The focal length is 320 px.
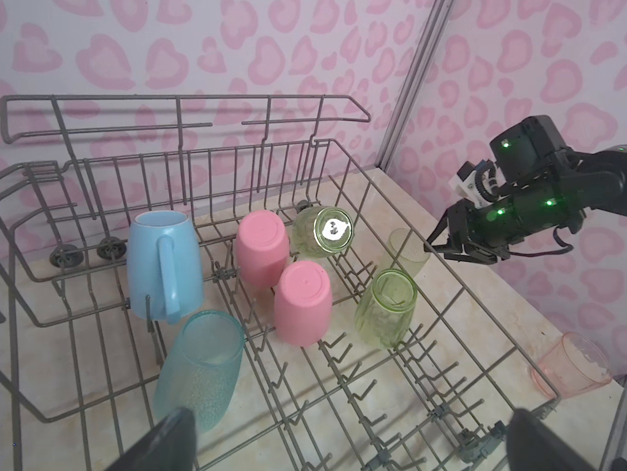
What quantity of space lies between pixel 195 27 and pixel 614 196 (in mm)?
550

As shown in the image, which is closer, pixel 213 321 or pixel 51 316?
pixel 213 321

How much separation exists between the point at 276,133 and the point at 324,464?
1.769 feet

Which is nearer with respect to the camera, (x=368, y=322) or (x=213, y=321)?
(x=213, y=321)

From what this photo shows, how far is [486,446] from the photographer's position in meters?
0.350

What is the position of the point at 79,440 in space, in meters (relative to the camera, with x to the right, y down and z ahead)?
(-0.244, 0.204, 0.364)

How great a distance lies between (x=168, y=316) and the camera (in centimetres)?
35.7

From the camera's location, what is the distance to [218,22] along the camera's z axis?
19.19 inches

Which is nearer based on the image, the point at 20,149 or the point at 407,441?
the point at 407,441

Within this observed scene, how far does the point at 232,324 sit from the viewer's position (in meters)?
0.332

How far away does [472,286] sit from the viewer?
0.655 metres

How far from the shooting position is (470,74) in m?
0.699

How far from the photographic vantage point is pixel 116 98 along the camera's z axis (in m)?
0.429

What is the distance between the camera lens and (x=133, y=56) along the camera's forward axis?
456 millimetres

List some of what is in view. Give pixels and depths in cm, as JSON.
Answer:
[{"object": "teal tumbler", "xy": [202, 363], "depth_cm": 29.3}]

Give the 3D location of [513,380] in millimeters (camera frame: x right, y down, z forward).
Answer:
(346, 234, 516)

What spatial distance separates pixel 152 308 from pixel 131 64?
305 millimetres

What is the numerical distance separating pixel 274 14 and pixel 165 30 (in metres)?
0.164
